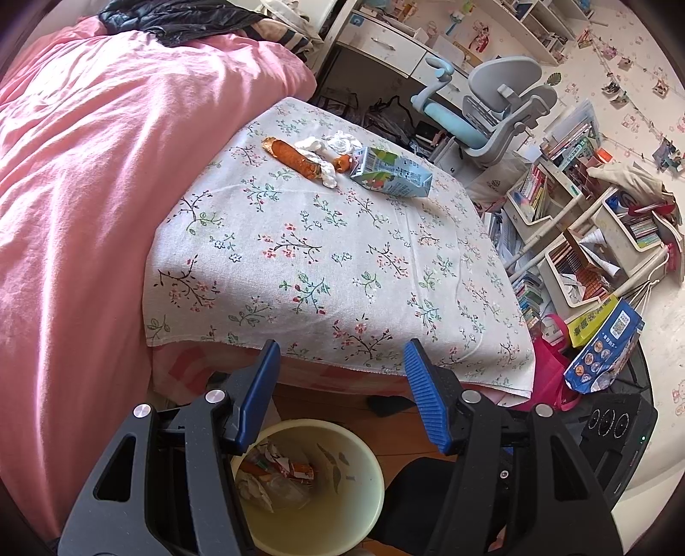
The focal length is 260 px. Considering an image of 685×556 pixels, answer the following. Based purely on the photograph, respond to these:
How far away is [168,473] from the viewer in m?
0.05

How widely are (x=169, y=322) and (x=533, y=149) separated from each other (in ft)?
5.73

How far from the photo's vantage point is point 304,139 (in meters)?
0.37

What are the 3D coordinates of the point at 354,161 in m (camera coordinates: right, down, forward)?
(0.019, -0.169, 0.354)

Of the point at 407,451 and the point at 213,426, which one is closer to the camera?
the point at 213,426

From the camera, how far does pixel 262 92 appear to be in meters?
0.39

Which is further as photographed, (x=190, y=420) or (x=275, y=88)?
(x=275, y=88)

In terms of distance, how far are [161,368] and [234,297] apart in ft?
0.47

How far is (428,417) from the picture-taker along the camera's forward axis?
0.08m

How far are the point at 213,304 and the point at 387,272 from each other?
172 millimetres

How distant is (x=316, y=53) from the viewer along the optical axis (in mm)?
861

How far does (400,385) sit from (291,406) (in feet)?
0.92

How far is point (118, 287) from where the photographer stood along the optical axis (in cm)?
14.2

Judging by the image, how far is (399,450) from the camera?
1.891 feet

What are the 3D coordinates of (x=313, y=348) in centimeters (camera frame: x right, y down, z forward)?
(-2.5, 6.4, 23.4)

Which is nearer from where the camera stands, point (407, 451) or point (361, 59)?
point (407, 451)

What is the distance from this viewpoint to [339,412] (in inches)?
22.65

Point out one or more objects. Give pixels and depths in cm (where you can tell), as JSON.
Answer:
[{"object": "flowered cloth", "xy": [325, 256], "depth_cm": 24.4}, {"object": "pale yellow bin", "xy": [342, 509]}, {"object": "pink blanket", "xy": [107, 192]}, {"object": "light blue drink carton", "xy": [391, 173], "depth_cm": 34.8}, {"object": "orange food scrap", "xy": [295, 159], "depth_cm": 30.1}]
